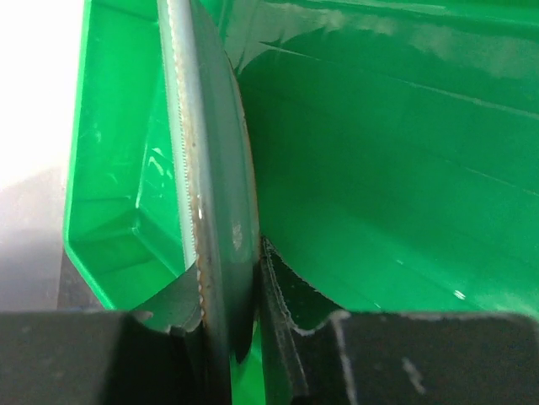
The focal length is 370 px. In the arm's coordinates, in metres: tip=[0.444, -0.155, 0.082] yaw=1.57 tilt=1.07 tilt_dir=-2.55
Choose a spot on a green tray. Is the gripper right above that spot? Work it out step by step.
Green tray: pixel (423, 105)
Spot straight below the gripper: (329, 229)
Offset right in the image ~ 0.047 m
Offset up in the image ~ 0.059 m
Image right, in the arm's axes = (cos(yaw), sin(yaw)) = (cos(1.57), sin(1.57)) = (0.001, 1.000)
Image up, in the arm's axes = (-sin(yaw), cos(yaw)) = (-1.000, 0.001)
Move = offset right * image right + offset up * image up = 0.047 * (0.001, 1.000) + 0.059 * (-1.000, 0.001) = (-0.059, 0.047) m
Target = tip + move = (0.444, -0.155) + (-0.059, 0.047) = (0.385, -0.108) m
Distance to move = sqrt((-0.059)**2 + 0.047**2) = 0.075 m
Lined up (within 0.02 m)? 0.075 >= 0.02, so no
